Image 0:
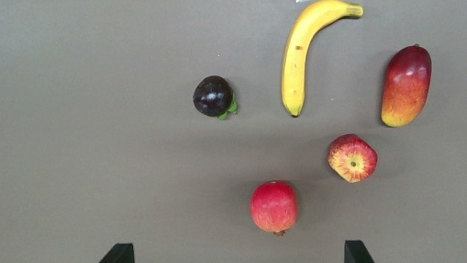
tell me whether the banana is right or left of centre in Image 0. Right
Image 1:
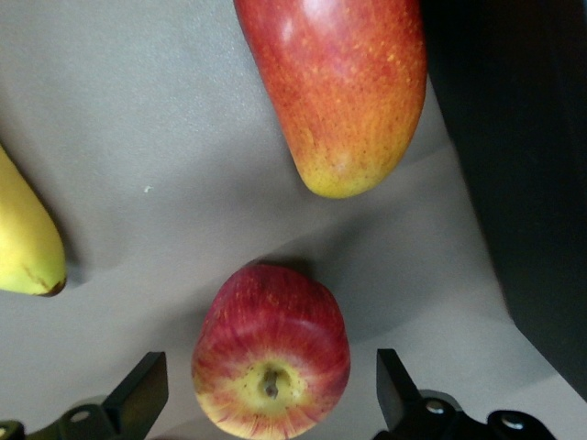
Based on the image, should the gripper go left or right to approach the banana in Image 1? Left
